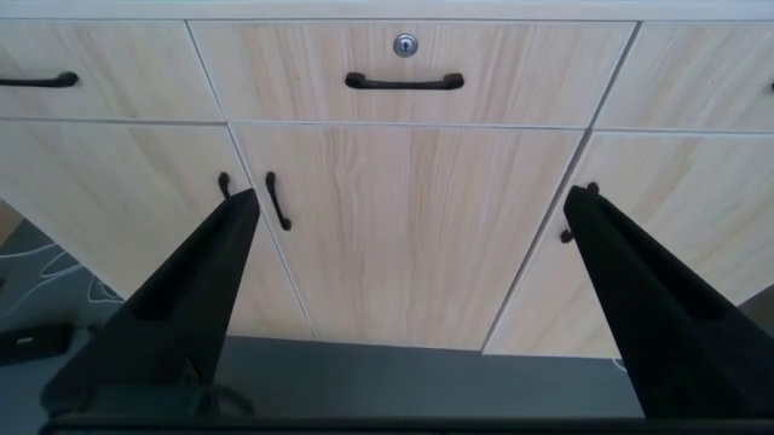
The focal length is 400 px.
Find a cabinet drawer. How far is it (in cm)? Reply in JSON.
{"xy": [533, 67], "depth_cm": 39.0}
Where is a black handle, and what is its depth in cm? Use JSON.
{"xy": [356, 80], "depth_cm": 39.8}
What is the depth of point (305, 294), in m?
0.770
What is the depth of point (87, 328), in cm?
112.4
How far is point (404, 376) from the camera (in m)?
1.023
